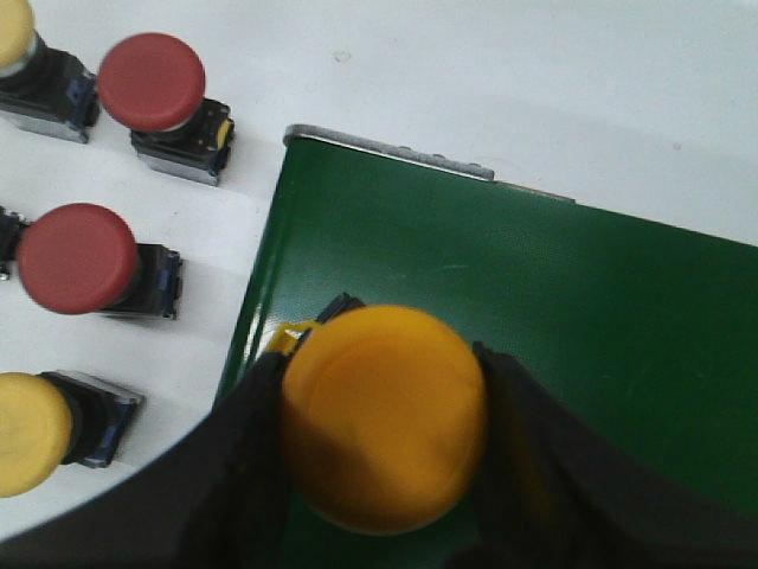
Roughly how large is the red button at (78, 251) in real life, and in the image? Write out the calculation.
Actual size ≈ 3.7 cm
Opposite edges: (78, 204), (78, 313)
Size in pixels = 313 − 204 = 109 px
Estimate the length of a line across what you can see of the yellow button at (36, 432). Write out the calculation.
Actual size ≈ 3.4 cm
Opposite edges: (36, 376), (36, 485)
Size in pixels = 485 − 376 = 109 px
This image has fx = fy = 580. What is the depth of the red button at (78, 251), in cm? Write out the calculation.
Depth = focal length × actual size / size in pixels = 580 × 3.7 / 109 = 19.7 cm
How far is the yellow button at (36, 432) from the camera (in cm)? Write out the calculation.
Depth = focal length × actual size / size in pixels = 580 × 3.4 / 109 = 18.1 cm
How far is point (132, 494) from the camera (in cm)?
7.0
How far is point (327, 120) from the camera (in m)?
0.292
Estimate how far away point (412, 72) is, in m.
0.302
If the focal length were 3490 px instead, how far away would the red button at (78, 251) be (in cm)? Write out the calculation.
Depth = focal length × actual size / size in pixels = 3490 × 3.7 / 109 = 118.5 cm
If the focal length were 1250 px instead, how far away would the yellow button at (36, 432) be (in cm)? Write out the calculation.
Depth = focal length × actual size / size in pixels = 1250 × 3.4 / 109 = 39.0 cm
